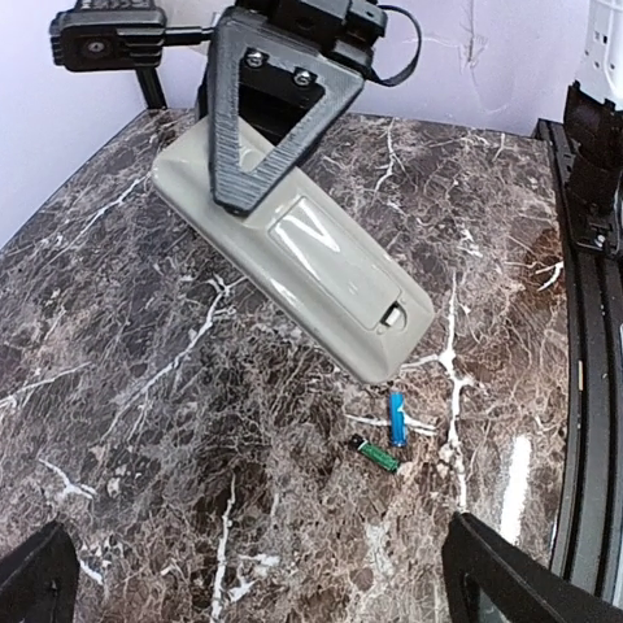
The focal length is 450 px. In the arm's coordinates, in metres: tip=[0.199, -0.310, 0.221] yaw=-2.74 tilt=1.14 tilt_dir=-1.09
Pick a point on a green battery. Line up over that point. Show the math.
Green battery: at (373, 453)
Going straight down, the gripper lands at: (316, 601)
Error right in the picture ≈ 0.047 m
Error up in the picture ≈ 0.101 m
Picture right, in the arm's axes = (cos(yaw), sin(yaw)) = (cos(-2.74), sin(-2.74)) = (-0.920, -0.391)
Picture up, in the arm's axes = (-sin(yaw), cos(yaw)) = (0.391, -0.920)
Move = error right × picture right + error up × picture up = 0.047 × (-0.920, -0.391) + 0.101 × (0.391, -0.920) = (-0.004, -0.111) m
Goal = tip + move = (0.199, -0.310) + (-0.004, -0.111) = (0.195, -0.421) m
Distance to move = √((-0.004)² + (-0.111)²) = 0.111 m
Lined up to begin with (within 0.02 m)? 0.111 ≥ 0.02, so no
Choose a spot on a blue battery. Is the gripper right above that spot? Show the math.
Blue battery: at (396, 399)
Going straight down, the gripper lands at: (316, 601)
Error right in the picture ≈ 0.072 m
Error up in the picture ≈ 0.143 m
Picture right, in the arm's axes = (cos(yaw), sin(yaw)) = (cos(-2.74), sin(-2.74)) = (-0.920, -0.391)
Picture up, in the arm's axes = (-sin(yaw), cos(yaw)) = (0.391, -0.920)
Move = error right × picture right + error up × picture up = 0.072 × (-0.920, -0.391) + 0.143 × (0.391, -0.920) = (-0.010, -0.160) m
Goal = tip + move = (0.199, -0.310) + (-0.010, -0.160) = (0.189, -0.470) m
Distance to move = √((-0.010)² + (-0.160)²) = 0.160 m
Lined up (within 0.02 m)? 0.160 ≥ 0.02, so no
